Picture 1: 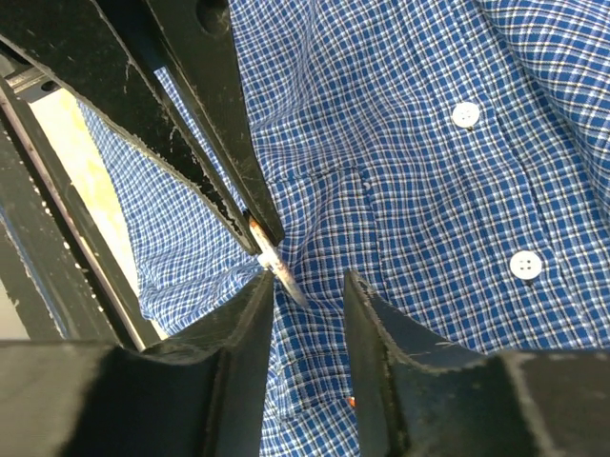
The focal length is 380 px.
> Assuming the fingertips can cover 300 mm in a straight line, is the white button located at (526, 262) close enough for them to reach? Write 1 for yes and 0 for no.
1
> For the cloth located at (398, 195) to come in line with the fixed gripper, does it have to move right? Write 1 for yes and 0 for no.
0
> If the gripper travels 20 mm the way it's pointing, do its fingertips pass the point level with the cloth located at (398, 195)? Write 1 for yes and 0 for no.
0
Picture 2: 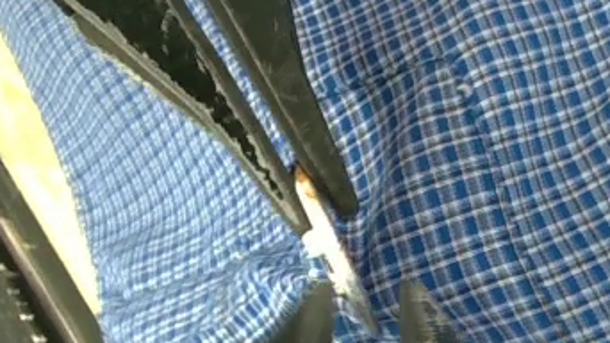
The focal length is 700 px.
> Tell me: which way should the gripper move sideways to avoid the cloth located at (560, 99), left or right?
Left.
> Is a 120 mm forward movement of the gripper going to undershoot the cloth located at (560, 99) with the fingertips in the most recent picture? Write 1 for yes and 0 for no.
0
